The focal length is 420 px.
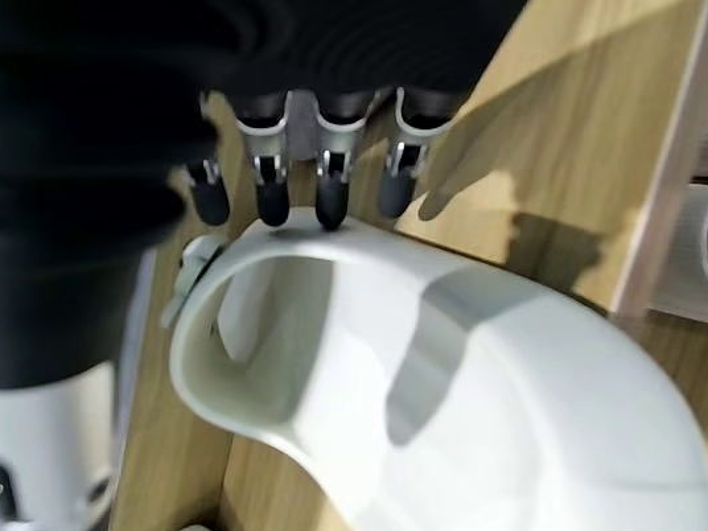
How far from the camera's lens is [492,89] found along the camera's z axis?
15.2cm

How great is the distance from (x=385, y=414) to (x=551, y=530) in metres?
0.07

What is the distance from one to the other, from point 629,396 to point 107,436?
0.11m

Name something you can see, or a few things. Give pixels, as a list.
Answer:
- white slipper [436, 396]

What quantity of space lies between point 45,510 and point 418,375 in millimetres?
105

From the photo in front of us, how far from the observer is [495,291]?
0.12 m

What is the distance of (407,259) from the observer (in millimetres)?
123

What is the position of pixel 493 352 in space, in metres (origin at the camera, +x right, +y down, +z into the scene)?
(0.033, 0.021, 0.103)

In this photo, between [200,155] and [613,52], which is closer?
[200,155]

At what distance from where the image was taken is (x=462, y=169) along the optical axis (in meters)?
0.16

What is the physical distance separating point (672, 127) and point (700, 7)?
0.03 meters

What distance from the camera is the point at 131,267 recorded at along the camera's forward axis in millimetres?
58

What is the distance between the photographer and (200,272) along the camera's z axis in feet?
0.48

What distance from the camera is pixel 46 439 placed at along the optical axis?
0.06 meters

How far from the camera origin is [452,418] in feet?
0.43

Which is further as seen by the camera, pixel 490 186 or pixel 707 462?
pixel 490 186

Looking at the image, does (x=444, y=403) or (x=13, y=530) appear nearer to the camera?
(x=13, y=530)

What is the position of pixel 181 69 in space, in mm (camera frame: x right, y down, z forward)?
(-21, -24, 51)
